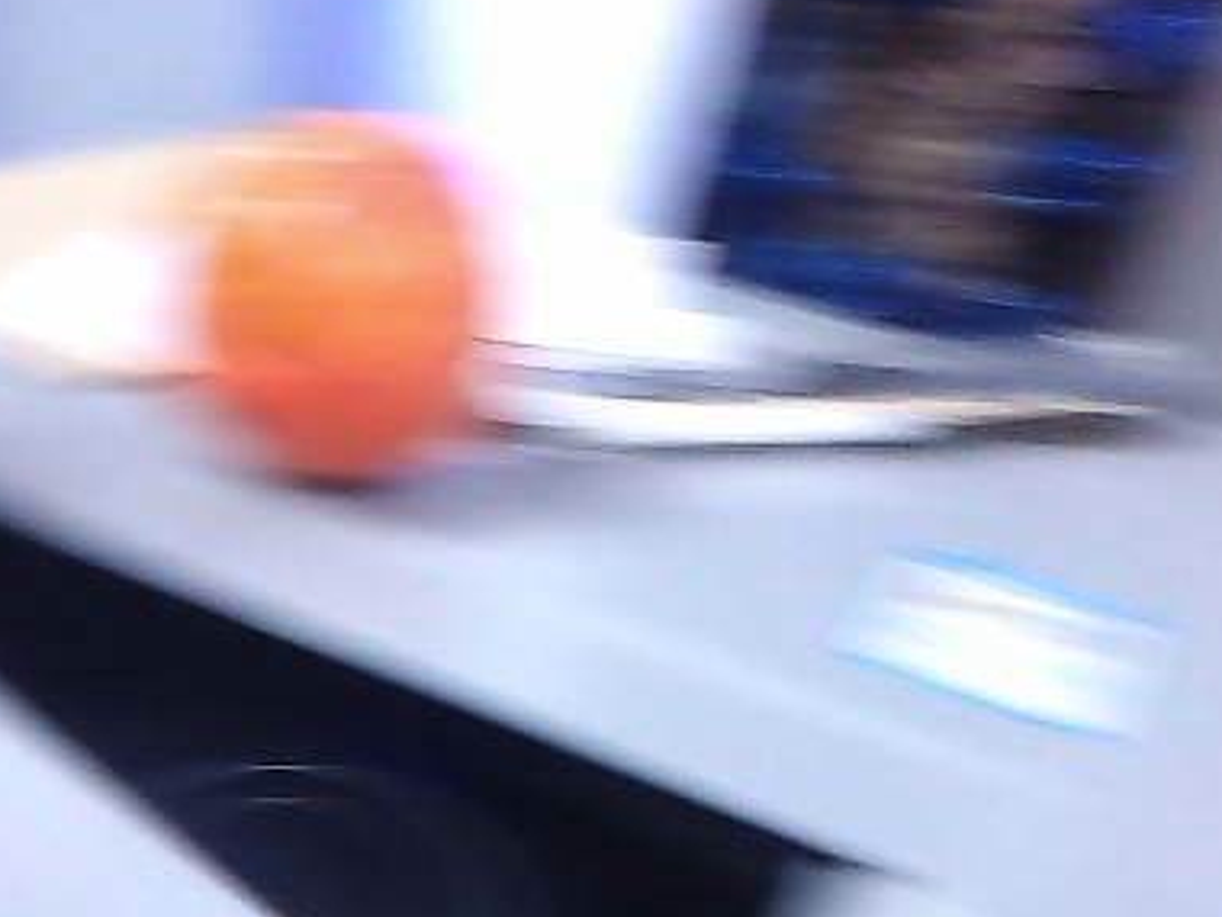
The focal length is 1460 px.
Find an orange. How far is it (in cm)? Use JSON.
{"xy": [339, 278], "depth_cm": 28.8}
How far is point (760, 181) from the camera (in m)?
0.666
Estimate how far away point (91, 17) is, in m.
0.710
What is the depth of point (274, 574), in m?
0.293
